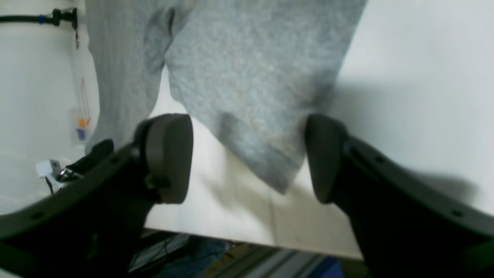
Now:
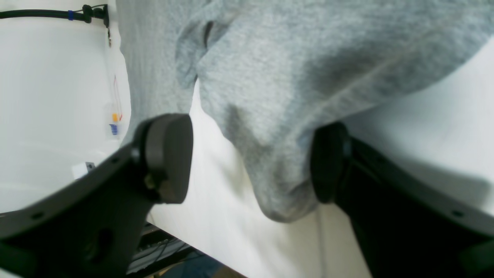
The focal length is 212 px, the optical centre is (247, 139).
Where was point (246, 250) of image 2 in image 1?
[209, 206]
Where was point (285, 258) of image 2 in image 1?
[239, 198]
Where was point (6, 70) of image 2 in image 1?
out of view
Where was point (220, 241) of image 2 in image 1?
[188, 207]
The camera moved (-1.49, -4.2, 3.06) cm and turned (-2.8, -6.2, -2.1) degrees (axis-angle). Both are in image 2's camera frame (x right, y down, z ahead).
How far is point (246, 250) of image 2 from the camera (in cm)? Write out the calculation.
In image 1: (209, 206)
Lens distortion: small
Without the rotation = (209, 206) rotated by (2.8, 6.2, 2.1) degrees = (231, 193)
Parallax in y = 193 - 250 = -57 px
Pixels from centre = 193 - 139 = 54 px
Depth = (focal length · move down - pixels from centre · move ahead) / parallax = (212 · (-4.2) - 54 · 3.06) / (-57) = (-890.4 - 165.24) / (-57) = -1055.64 / (-57) = 18.5 cm
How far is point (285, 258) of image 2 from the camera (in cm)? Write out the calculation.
In image 1: (239, 198)
Lens distortion: small
Without the rotation = (239, 198) rotated by (2.8, 6.2, 2.1) degrees = (260, 187)
Parallax in y = 187 - 258 = -71 px
Pixels from centre = 187 - 139 = 48 px
Depth = (focal length · move down - pixels from centre · move ahead) / parallax = (212 · (-4.2) - 48 · 3.06) / (-71) = (-890.4 - 146.88) / (-71) = -1037.28 / (-71) = 14.6 cm
